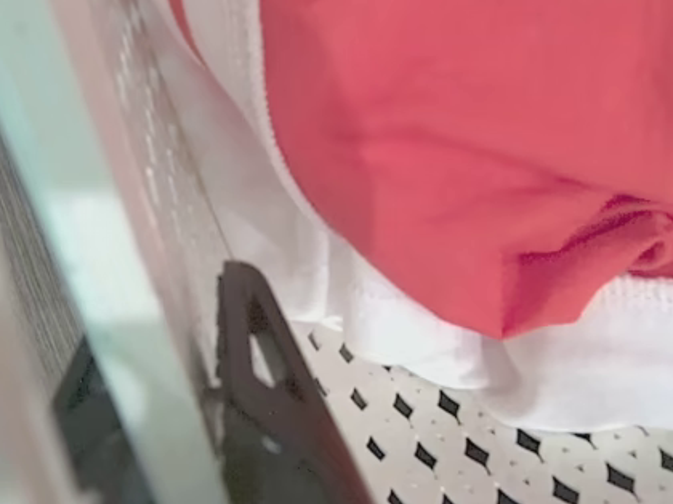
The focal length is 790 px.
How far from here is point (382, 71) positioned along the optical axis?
0.127m

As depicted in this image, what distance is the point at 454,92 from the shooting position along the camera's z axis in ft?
0.432

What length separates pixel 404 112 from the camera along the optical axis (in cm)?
13.2

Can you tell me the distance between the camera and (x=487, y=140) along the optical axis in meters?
0.139

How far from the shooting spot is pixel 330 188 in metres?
0.136

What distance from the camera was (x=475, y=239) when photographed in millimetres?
153
